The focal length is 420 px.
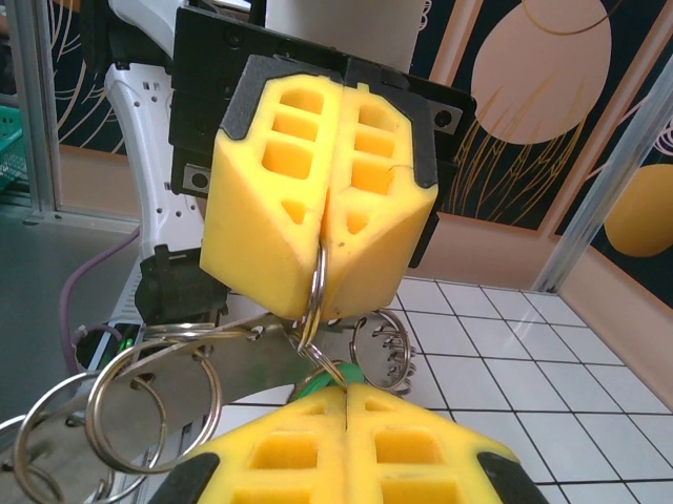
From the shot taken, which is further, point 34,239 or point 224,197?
point 34,239

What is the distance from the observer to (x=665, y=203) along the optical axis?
741 mm

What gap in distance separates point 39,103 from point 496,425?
78.3 centimetres

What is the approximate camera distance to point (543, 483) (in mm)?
474

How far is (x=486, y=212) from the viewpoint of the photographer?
0.840 meters

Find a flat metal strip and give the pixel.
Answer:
[243, 362]

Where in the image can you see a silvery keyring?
(317,287)

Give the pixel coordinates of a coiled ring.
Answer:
(388,342)

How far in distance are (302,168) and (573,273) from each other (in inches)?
38.47

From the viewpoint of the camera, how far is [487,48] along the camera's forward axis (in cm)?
67.6

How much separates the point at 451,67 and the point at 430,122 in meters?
0.656

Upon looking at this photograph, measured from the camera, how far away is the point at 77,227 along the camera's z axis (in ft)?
2.179

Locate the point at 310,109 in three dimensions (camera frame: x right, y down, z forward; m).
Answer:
(-0.007, -0.038, 0.107)

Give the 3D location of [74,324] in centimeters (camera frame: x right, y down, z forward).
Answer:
(-31.6, 8.3, 49.7)

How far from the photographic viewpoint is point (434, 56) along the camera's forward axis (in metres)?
0.667

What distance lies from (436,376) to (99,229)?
0.577m

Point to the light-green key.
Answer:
(339, 374)

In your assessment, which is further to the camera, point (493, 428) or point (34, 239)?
point (34, 239)

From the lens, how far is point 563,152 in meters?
0.796

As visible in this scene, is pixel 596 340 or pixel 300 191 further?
pixel 596 340

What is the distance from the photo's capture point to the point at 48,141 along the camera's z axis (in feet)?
2.080
